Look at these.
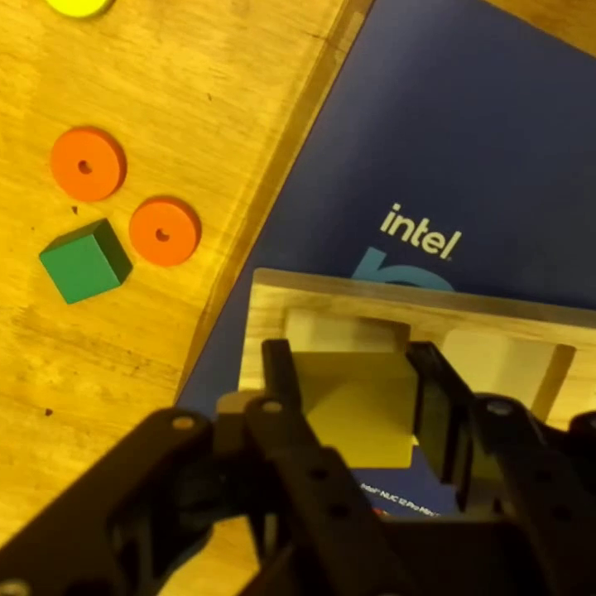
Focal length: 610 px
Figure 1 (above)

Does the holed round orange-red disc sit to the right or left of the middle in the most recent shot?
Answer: left
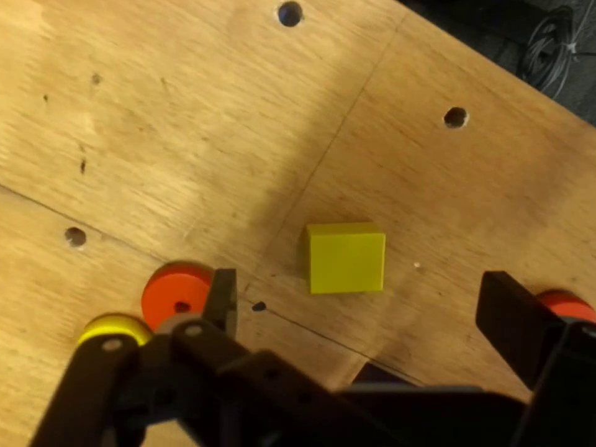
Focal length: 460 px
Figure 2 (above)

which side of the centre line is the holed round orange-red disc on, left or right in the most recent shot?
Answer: left
